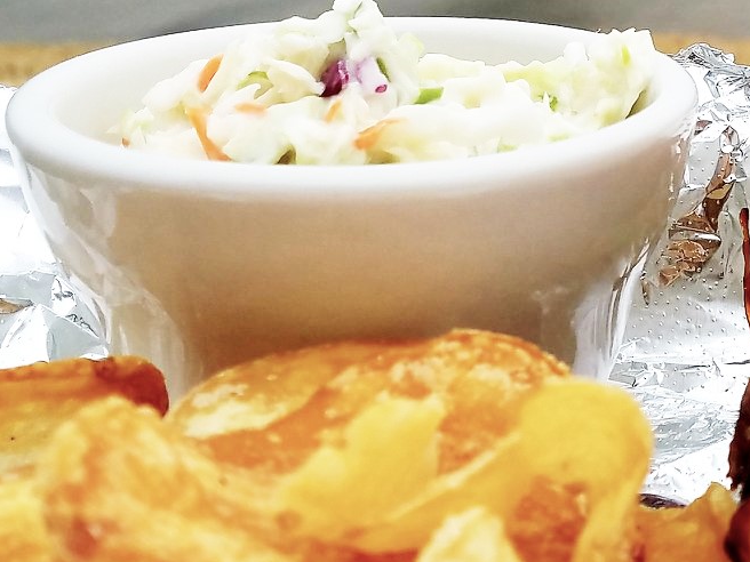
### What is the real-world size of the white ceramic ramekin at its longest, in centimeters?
8.1 cm

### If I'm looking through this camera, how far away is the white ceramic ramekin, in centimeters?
32.8 cm

